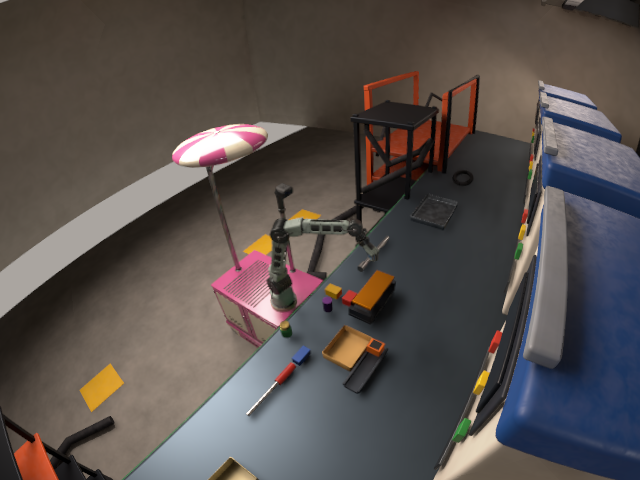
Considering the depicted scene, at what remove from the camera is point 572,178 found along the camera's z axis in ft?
3.431

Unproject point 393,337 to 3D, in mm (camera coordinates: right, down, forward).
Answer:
(405, 537, 1669)

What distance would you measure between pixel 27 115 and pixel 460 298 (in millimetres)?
6846

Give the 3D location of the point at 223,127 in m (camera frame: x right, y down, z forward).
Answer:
(-0.603, -0.703, 1.845)

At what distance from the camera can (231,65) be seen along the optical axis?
7.061 meters

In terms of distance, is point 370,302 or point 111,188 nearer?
point 370,302

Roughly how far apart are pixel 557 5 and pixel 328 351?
5.479 meters

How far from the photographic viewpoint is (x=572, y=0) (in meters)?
2.099

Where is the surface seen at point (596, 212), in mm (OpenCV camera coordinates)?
(921, -92, 778)

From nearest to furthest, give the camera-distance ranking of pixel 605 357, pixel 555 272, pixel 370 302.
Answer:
1. pixel 605 357
2. pixel 555 272
3. pixel 370 302

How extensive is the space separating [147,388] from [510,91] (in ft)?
21.666

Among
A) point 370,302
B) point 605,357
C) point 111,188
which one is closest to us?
point 605,357

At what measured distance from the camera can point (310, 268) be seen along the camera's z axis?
327.3 cm

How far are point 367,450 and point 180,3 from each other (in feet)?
26.572

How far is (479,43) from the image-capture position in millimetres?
4327

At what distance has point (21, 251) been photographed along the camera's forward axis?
13.816 feet

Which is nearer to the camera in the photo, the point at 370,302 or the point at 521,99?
the point at 370,302

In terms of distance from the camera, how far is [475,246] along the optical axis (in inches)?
87.10

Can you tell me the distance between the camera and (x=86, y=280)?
3527 millimetres

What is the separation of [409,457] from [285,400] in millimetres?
651

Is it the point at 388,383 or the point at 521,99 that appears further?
the point at 521,99

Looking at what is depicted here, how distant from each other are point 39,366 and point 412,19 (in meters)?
7.704

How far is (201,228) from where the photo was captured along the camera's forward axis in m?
4.269
